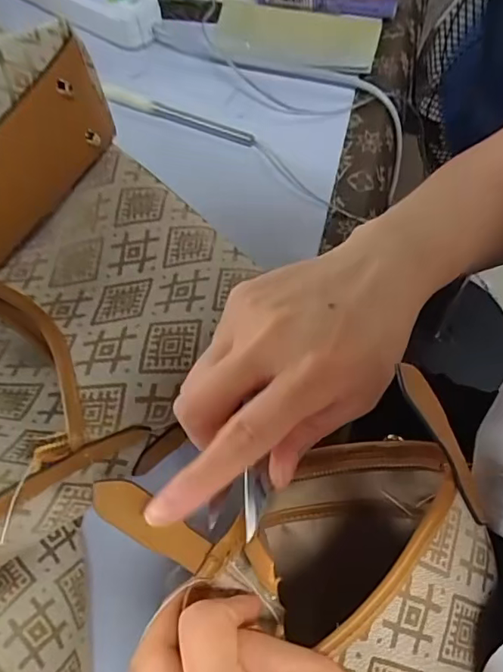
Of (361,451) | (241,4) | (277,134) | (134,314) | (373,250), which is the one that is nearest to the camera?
(373,250)

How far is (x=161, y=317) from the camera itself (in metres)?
0.319

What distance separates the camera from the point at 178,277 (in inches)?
13.38

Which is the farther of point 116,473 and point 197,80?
point 197,80

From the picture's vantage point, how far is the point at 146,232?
0.361 m

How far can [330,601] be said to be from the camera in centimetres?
29.2

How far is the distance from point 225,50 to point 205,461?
1.493 ft

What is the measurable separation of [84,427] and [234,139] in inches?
12.17

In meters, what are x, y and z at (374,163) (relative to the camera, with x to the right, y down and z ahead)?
(0.109, -0.141, 0.468)

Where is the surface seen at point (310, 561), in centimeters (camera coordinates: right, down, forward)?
(3.7, 14.0, 29.9)

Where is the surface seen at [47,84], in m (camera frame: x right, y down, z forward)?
(-0.110, -0.134, 0.343)

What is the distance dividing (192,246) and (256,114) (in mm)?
216

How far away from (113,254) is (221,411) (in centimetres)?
17.5

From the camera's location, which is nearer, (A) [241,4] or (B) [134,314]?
(B) [134,314]

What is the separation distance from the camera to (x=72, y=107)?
362 millimetres

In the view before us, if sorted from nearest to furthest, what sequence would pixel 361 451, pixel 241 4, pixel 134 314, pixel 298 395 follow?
pixel 298 395, pixel 361 451, pixel 134 314, pixel 241 4

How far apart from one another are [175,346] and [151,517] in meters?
0.132

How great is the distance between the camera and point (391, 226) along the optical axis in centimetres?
27.1

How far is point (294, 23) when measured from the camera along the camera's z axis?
554mm

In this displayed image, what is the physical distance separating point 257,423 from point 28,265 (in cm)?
22.9

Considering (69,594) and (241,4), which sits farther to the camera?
(241,4)

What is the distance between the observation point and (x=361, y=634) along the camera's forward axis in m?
0.195

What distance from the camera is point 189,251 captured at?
0.350 metres
